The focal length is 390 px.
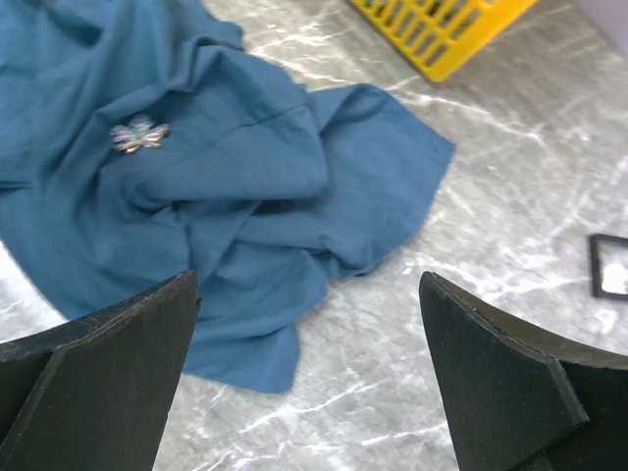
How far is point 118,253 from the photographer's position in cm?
27.5

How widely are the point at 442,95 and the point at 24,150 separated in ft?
1.295

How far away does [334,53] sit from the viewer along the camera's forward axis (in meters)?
0.399

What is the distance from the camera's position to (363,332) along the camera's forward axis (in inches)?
13.65

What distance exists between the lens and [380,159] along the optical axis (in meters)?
0.381

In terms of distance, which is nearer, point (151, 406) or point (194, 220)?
point (151, 406)

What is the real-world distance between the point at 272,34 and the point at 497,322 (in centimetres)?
38.1

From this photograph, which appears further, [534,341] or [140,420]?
[140,420]

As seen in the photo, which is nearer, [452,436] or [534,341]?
[534,341]

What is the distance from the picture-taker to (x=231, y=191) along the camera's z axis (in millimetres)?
299

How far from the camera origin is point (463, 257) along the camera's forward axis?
0.384m

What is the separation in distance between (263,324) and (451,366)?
0.712 feet

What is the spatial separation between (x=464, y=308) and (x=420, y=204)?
287 millimetres

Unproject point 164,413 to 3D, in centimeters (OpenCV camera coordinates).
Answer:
(-4.9, 5.6, 11.8)

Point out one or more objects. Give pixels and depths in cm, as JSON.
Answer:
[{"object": "brooch", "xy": [138, 133], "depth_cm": 28.7}]

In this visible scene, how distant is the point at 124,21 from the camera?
0.929 feet

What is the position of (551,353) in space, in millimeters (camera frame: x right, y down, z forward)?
(43, 23, 72)

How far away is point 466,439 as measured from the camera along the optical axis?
0.332ft
